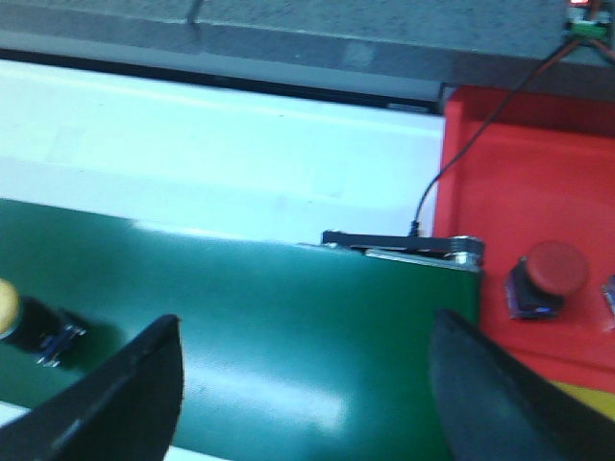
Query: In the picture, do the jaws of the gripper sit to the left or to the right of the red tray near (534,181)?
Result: left
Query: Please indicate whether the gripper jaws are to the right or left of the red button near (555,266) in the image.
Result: left
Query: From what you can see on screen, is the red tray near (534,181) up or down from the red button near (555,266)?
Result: up
